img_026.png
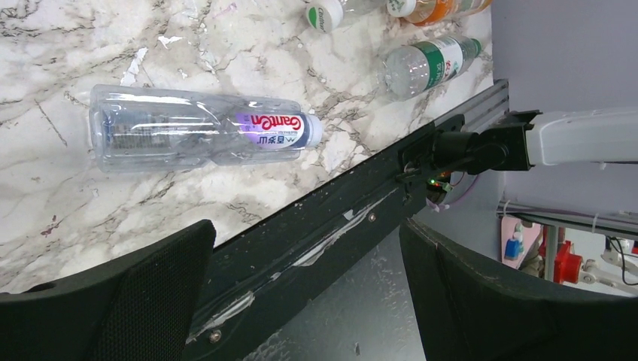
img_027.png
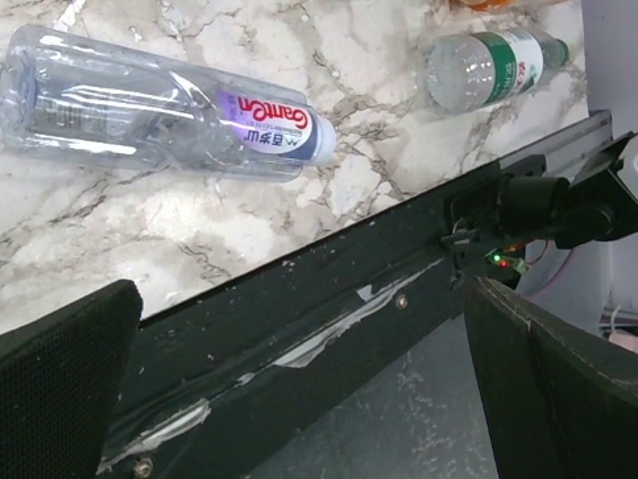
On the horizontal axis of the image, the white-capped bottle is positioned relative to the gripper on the left.
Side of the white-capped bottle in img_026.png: left.
